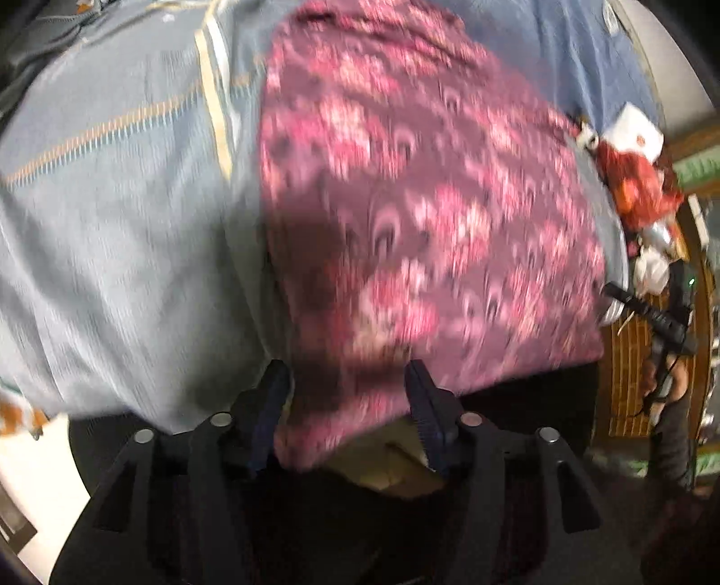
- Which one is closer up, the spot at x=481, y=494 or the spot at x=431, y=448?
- the spot at x=481, y=494
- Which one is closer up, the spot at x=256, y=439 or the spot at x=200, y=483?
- the spot at x=200, y=483
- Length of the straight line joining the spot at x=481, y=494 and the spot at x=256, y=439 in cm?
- 6 cm
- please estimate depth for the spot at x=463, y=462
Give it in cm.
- 6 cm
